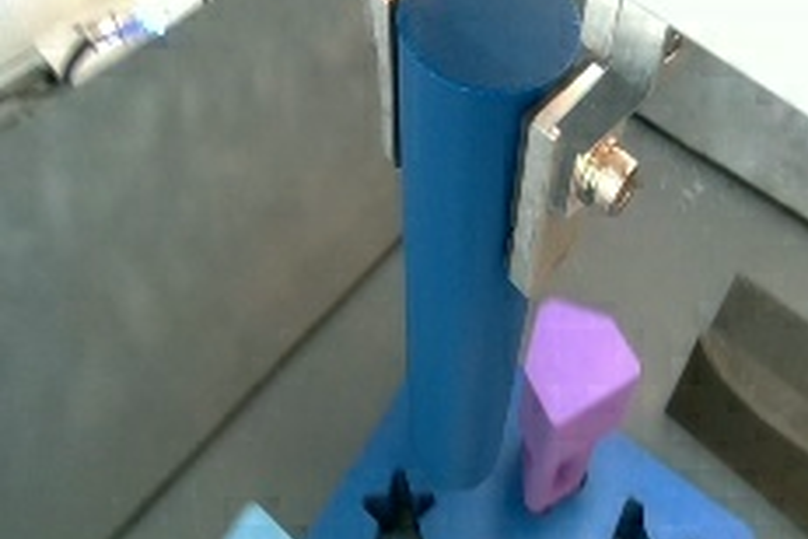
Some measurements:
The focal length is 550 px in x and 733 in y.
**Is the breadth of the purple peg at (571, 404) smaller than 80 mm? Reply YES or NO.**
YES

**Please tell me how long the purple peg at (571, 404) is. Use mm.**
102 mm

